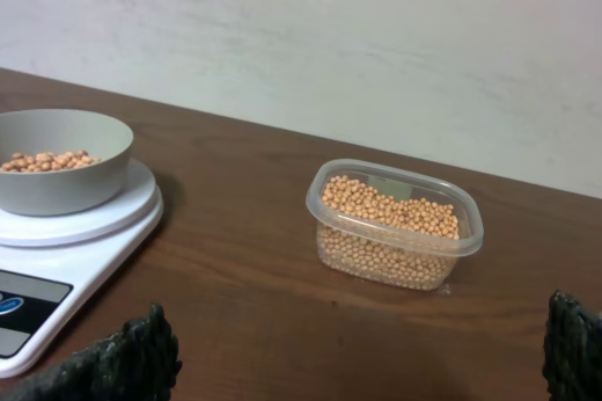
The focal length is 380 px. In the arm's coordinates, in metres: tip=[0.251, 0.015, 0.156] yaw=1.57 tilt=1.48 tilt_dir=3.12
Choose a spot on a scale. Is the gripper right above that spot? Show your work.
Scale: at (54, 255)
Where the gripper would land: below the picture
Error right in the picture ≈ -0.203 m
Error up in the picture ≈ 0.159 m
Picture right, in the arm's axes = (cos(yaw), sin(yaw)) = (cos(1.57), sin(1.57)) = (0.001, 1.000)
Picture up, in the arm's axes = (-sin(yaw), cos(yaw)) = (-1.000, 0.001)
Move = error right · picture right + error up · picture up = -0.203 · (0.001, 1.000) + 0.159 · (-1.000, 0.001) = (-0.159, -0.203) m
Goal = tip + move = (0.251, 0.015) + (-0.159, -0.203) = (0.092, -0.188) m
Distance to move = √((-0.159)² + (-0.203)²) = 0.258 m
Lined up (within 0.02 m)? 0.258 ≥ 0.02, so no
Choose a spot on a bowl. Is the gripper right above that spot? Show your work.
Bowl: at (51, 192)
Where the gripper would land: below the picture
Error right in the picture ≈ -0.207 m
Error up in the picture ≈ 0.175 m
Picture right, in the arm's axes = (cos(yaw), sin(yaw)) = (cos(1.57), sin(1.57)) = (0.001, 1.000)
Picture up, in the arm's axes = (-sin(yaw), cos(yaw)) = (-1.000, 0.001)
Move = error right · picture right + error up · picture up = -0.207 · (0.001, 1.000) + 0.175 · (-1.000, 0.001) = (-0.175, -0.207) m
Goal = tip + move = (0.251, 0.015) + (-0.175, -0.207) = (0.076, -0.192) m
Distance to move = √((-0.175)² + (-0.207)²) = 0.271 m
Lined up (within 0.02 m)? 0.271 ≥ 0.02, so no
